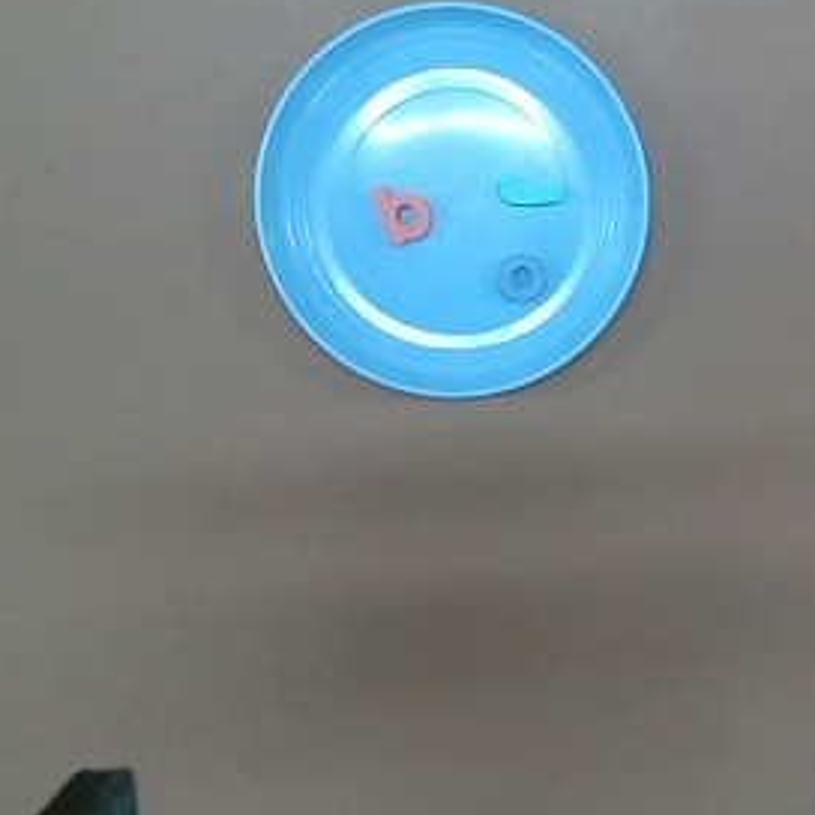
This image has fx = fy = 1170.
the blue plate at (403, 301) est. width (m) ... 0.199
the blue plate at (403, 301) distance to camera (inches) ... 23.8
